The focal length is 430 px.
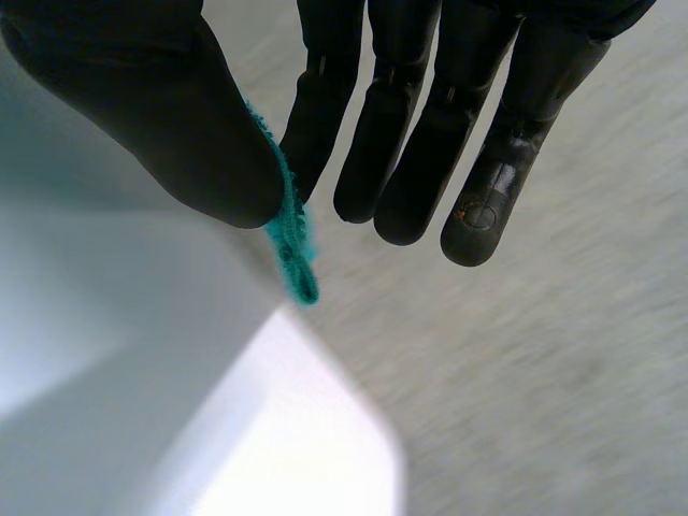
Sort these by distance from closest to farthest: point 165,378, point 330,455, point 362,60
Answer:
point 165,378 < point 330,455 < point 362,60

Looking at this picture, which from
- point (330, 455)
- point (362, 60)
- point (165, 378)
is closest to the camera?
point (165, 378)

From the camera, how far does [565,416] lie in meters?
0.559

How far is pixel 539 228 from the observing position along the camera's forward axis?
1.737 ft

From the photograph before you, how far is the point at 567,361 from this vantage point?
54.8 cm

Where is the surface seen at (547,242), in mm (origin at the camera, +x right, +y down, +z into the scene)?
(261, -15, 530)

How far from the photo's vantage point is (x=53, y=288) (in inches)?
11.60

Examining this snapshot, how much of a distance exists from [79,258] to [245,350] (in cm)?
18.3

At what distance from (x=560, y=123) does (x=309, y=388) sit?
0.438 meters

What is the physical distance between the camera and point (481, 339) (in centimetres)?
56.3

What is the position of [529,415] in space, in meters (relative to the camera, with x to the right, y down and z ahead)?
(0.255, 0.217, 0.568)

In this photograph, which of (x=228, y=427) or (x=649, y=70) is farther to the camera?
(x=649, y=70)

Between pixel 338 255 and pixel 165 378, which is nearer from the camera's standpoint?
pixel 165 378

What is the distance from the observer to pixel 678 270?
509 millimetres

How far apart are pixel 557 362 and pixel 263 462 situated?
0.402 meters

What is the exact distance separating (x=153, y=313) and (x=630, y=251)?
1.778ft

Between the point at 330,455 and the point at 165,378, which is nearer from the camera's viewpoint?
the point at 165,378

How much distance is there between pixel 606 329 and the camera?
1.751 ft

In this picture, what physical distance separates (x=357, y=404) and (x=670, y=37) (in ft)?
1.903

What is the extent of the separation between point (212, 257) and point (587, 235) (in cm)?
46.4

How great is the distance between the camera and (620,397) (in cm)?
54.3

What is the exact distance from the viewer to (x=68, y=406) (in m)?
0.248

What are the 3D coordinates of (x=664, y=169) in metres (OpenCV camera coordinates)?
(0.384, -0.101, 0.495)
